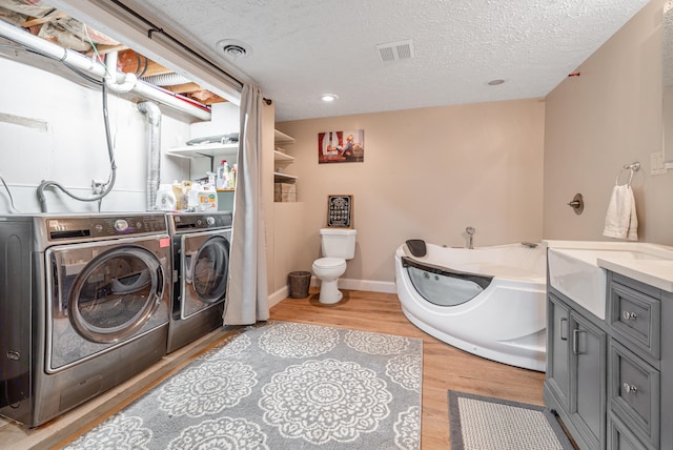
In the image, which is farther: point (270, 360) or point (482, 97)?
point (482, 97)

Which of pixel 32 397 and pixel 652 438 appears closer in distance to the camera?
pixel 652 438

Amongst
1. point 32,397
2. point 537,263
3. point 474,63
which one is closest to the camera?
point 32,397

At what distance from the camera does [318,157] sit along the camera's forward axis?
3553 millimetres

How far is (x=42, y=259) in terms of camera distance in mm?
1222

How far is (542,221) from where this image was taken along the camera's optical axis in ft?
9.50

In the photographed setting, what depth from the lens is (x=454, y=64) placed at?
7.18 feet

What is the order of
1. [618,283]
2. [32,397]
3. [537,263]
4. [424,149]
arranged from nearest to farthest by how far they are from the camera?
[618,283], [32,397], [537,263], [424,149]

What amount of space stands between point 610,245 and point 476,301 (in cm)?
79

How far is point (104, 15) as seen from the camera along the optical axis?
4.65ft

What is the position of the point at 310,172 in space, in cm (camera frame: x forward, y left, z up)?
(360, 33, 67)

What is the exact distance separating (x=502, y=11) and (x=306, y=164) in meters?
2.46

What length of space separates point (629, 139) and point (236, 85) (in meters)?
2.81

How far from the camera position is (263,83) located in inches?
99.0

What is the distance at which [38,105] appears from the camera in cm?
183

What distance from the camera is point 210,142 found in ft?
8.86

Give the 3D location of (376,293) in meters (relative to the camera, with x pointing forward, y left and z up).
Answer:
(3.34, -0.49, -0.83)

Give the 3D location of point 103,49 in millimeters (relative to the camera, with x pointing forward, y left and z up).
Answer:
(2047, 1718, 1291)

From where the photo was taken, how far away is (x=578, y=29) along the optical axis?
177 centimetres

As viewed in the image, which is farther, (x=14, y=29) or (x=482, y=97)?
(x=482, y=97)

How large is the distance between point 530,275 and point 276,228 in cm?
252

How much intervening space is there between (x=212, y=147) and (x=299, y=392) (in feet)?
7.11

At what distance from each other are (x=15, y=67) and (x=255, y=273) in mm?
2004
